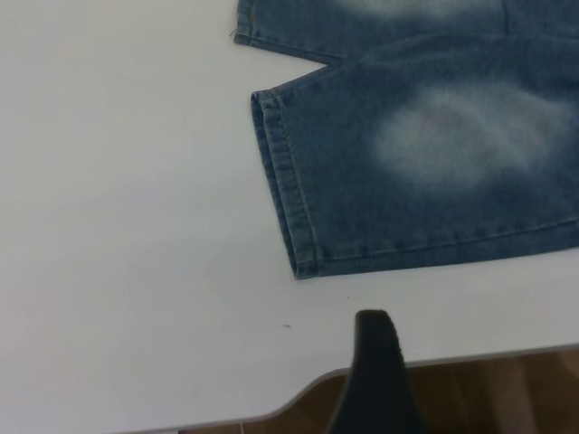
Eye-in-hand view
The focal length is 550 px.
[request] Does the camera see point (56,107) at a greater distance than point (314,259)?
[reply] yes
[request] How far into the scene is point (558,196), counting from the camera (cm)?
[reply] 42.2
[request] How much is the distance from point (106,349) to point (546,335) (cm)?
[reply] 30.2
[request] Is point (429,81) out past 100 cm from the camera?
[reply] no
